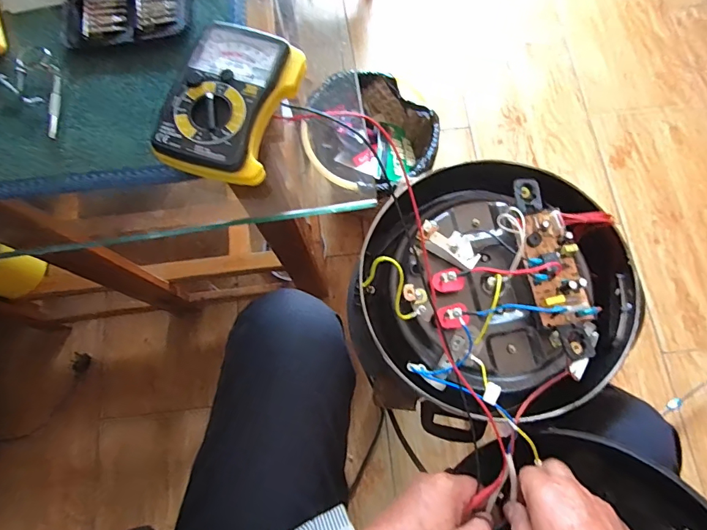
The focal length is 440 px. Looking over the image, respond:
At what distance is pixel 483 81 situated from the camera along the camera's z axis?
1.18 m

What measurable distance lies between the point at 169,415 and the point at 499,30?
1.29 meters

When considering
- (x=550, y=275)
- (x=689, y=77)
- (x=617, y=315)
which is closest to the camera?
(x=550, y=275)

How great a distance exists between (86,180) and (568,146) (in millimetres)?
1076

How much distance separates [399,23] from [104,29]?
42.40 inches

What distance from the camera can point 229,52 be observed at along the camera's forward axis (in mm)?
325

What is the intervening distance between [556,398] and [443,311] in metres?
0.15

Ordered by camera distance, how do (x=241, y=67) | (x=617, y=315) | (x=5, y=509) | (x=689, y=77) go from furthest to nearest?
(x=689, y=77), (x=5, y=509), (x=617, y=315), (x=241, y=67)

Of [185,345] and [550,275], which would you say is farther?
[185,345]

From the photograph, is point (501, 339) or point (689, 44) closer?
point (501, 339)

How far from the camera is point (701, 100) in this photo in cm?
110.9

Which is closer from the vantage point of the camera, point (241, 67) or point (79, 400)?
point (241, 67)

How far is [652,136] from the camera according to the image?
1.09 metres

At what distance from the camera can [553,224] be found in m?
0.43

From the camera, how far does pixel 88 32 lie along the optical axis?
1.173 feet

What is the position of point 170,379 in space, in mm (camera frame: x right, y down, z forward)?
(-397, 249, 951)

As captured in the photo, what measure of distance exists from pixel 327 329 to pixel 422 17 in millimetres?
1146

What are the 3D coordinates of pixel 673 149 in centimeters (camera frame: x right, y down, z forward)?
(79.7, -28.7, 107.4)

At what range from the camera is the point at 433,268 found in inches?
17.67

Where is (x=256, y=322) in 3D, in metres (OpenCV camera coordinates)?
(-0.104, 0.062, 0.470)

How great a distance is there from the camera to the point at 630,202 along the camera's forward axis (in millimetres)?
1029

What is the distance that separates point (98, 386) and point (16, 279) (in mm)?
300

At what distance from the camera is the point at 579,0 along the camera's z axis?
1.22 m
